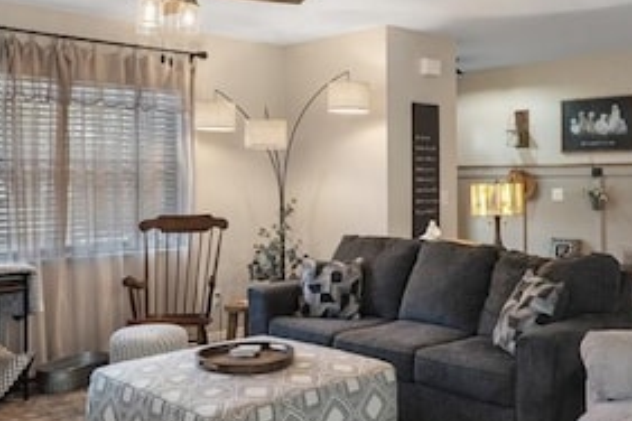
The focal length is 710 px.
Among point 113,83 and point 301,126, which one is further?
point 301,126

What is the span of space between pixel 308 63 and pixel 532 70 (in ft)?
8.75

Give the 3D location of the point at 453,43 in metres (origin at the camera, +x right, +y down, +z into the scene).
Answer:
(1.21, -1.45, 6.06)

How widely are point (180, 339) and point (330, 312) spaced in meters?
0.94

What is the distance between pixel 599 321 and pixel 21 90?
3880 mm

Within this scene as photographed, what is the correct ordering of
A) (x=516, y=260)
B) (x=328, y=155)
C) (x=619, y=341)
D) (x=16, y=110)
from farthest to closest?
(x=328, y=155) → (x=16, y=110) → (x=516, y=260) → (x=619, y=341)

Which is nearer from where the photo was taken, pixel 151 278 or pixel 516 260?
pixel 516 260

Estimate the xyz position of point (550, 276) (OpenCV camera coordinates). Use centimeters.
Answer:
(121, 34, 360)

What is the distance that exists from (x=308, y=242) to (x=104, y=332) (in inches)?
71.7

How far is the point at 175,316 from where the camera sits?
5073mm

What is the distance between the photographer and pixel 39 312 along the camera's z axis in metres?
4.85

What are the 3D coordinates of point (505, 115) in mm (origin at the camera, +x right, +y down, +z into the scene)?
(2086, -1050, 7640)

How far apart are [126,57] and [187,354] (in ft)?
8.67

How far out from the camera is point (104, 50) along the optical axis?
525 centimetres

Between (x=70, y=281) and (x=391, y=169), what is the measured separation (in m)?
2.46

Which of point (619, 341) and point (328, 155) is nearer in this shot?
point (619, 341)

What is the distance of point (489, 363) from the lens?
3.42 m

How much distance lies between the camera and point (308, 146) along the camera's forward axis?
6.17 m

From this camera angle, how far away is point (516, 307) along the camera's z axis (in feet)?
11.5

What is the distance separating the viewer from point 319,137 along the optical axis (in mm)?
6083

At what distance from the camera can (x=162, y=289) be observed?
5.61 meters

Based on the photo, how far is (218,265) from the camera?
5940 mm

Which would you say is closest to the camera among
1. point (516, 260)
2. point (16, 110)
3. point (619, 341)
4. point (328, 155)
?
point (619, 341)
